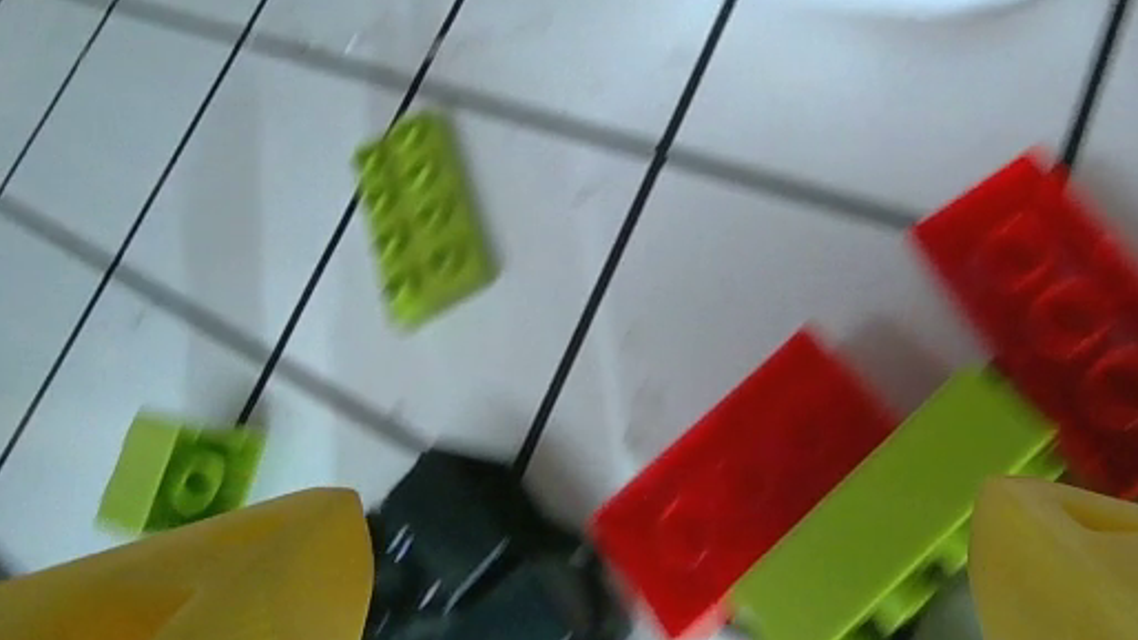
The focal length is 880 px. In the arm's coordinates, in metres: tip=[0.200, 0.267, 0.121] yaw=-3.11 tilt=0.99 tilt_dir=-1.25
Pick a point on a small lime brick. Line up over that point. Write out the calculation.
Small lime brick: pixel (428, 231)
Going straight down, the gripper lands at: (839, 576)
Error right in the picture ≈ -0.111 m
Error up in the picture ≈ 0.098 m
Picture right, in the arm's axes = (cos(yaw), sin(yaw)) = (cos(-3.11), sin(-3.11)) = (-1.000, -0.032)
Picture up, in the arm's axes = (-sin(yaw), cos(yaw)) = (0.032, -1.000)
Move = error right × picture right + error up × picture up = -0.111 × (-1.000, -0.032) + 0.098 × (0.032, -1.000) = (0.114, -0.094) m
New position = tip + move = (0.200, 0.267) + (0.114, -0.094) = (0.314, 0.173) m
Length of the move = √(0.114² + (-0.094)²) = 0.148 m
Lined up to begin with (within 0.02 m)? 0.148 ≥ 0.02, so no
